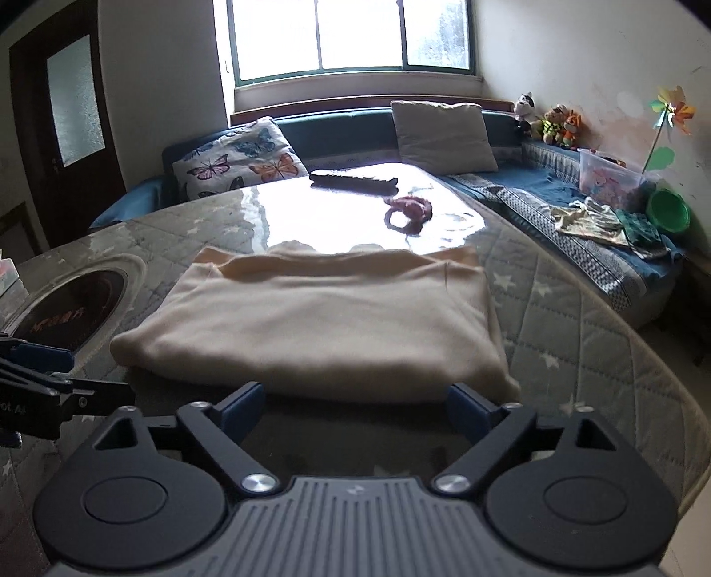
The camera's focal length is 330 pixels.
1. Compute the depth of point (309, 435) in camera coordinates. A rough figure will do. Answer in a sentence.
Measured from the camera, point (309, 435) is 7 inches away.
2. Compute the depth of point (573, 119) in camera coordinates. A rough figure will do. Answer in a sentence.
Measured from the camera, point (573, 119) is 56 inches away.
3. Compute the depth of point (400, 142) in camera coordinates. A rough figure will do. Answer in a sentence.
Measured from the camera, point (400, 142) is 68 inches away.
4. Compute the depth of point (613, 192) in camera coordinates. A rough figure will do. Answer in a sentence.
Measured from the camera, point (613, 192) is 45 inches away.
